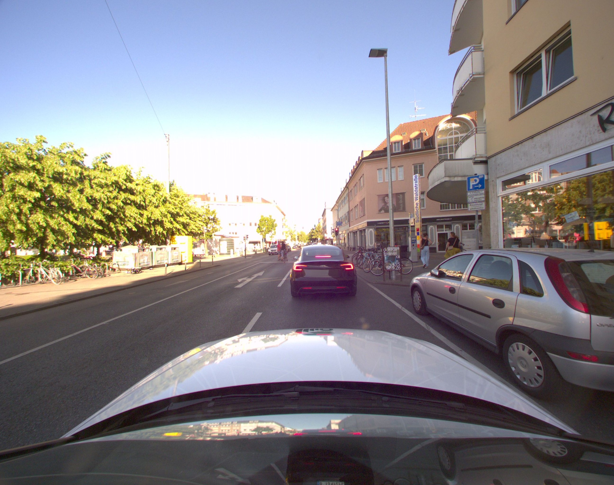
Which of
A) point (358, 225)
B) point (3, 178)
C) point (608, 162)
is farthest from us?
point (358, 225)

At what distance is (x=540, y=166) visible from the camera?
6.66 metres

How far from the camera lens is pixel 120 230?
45.9 ft

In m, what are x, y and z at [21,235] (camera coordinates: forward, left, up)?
(9.93, 12.52, 0.25)

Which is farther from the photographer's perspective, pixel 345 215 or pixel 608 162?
pixel 345 215

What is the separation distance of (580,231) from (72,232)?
62.9 ft

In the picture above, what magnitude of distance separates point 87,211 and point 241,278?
9335mm

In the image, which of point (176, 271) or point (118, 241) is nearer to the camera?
point (176, 271)

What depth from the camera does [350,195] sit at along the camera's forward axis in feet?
127

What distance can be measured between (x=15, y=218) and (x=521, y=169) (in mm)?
18829

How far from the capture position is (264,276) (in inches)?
425

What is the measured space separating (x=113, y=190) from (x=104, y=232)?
2.79m

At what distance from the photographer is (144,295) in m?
7.65

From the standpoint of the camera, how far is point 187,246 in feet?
64.6

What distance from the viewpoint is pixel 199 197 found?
3115 inches

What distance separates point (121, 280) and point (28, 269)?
340cm

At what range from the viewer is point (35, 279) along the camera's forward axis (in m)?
10.1

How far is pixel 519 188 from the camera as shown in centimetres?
733

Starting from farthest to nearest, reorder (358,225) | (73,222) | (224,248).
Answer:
1. (224,248)
2. (358,225)
3. (73,222)

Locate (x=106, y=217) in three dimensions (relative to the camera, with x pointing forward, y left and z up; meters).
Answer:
(13.62, 12.18, 1.38)

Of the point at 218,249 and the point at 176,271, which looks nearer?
the point at 176,271

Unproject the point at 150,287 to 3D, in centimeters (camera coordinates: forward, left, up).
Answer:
(942, 659, -188)

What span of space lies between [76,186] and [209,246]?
30179 mm
